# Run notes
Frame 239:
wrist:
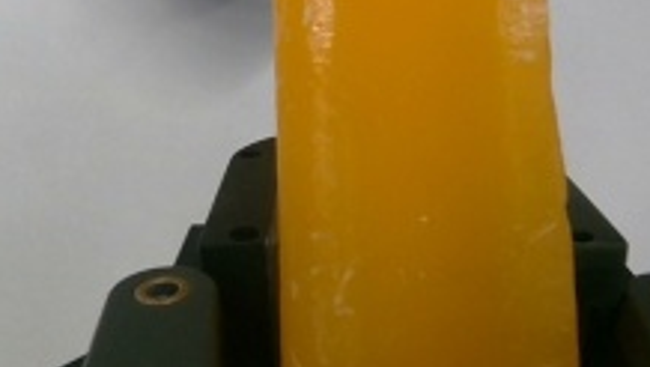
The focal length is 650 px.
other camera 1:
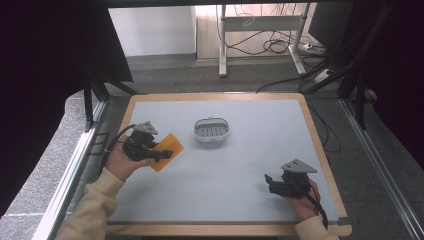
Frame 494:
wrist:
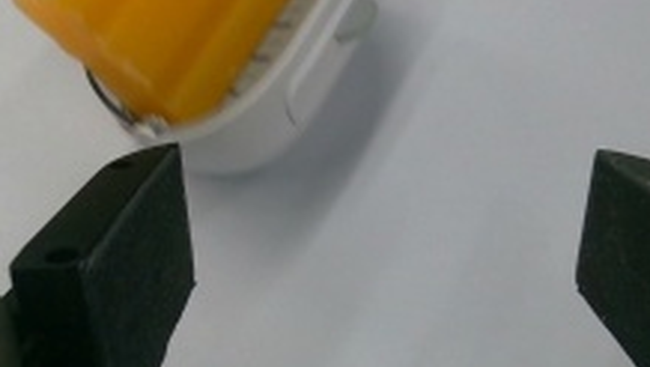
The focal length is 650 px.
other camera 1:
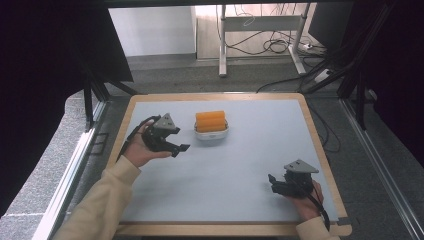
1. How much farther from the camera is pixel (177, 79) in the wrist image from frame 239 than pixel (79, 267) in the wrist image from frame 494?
18.4 cm
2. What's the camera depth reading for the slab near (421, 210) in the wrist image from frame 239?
7.3 cm
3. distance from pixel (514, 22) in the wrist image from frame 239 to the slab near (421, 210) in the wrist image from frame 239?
2.6 cm
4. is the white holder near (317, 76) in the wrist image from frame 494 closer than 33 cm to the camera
Yes
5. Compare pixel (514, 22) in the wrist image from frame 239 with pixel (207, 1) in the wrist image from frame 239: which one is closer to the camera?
Pixel (514, 22) in the wrist image from frame 239
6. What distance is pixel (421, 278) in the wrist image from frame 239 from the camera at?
7.2 cm
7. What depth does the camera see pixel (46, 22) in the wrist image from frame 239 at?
26.4 cm
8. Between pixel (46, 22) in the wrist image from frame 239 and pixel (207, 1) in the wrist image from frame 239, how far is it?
6.4 cm
